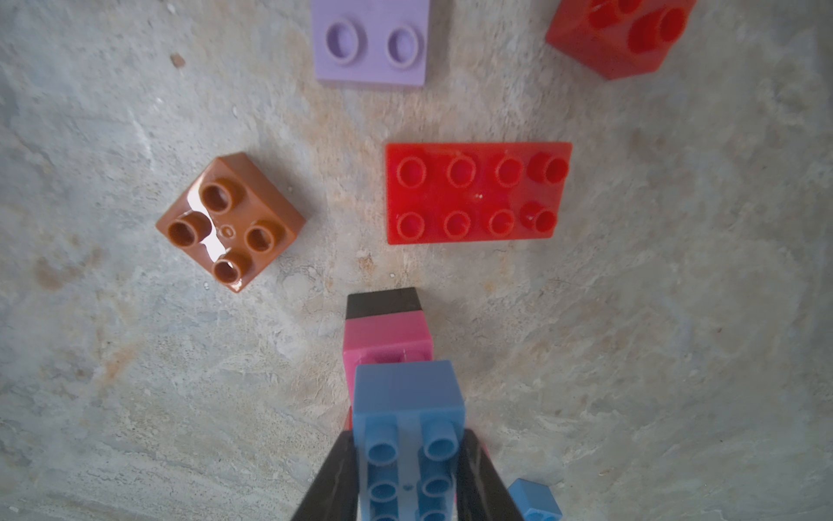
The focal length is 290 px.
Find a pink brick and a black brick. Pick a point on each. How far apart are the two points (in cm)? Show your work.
Pink brick: at (387, 334), depth ≈ 10.9 cm
Black brick: at (383, 302), depth ≈ 12.6 cm
Gap in the image plane ≈ 1.0 cm
Depth gap = 12.6 − 10.9 = 1.7 cm
Total distance = √(gap in the image plane² + depth gap²) = √(1.0² + 1.7²) = 2.0 cm
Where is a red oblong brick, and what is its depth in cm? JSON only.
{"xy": [477, 193], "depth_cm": 10.4}
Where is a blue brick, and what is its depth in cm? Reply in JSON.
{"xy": [407, 392], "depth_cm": 8.6}
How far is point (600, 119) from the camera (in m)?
0.12
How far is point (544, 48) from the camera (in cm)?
10.5
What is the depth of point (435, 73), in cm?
10.4
